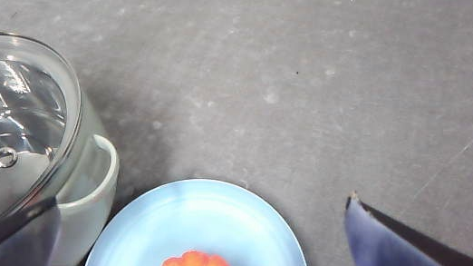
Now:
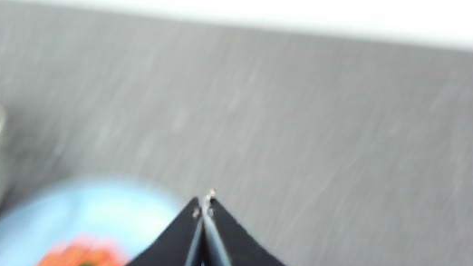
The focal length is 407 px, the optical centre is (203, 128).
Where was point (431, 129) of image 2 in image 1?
out of view
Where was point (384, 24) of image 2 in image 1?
out of view
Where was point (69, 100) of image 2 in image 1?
[158, 68]
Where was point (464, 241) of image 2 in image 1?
out of view
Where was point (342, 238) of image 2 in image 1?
hidden
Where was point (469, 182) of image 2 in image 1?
out of view
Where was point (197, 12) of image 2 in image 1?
out of view
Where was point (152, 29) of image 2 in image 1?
out of view
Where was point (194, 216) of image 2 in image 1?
on the gripper
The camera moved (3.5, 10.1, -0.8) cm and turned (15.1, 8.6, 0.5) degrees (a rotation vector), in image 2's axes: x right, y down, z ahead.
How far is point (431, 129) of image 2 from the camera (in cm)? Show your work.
In image 1: out of view, so can't triangulate
Depth: about 50.6 cm
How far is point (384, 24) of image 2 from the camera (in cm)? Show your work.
In image 1: out of view, so can't triangulate
Depth: about 73.1 cm
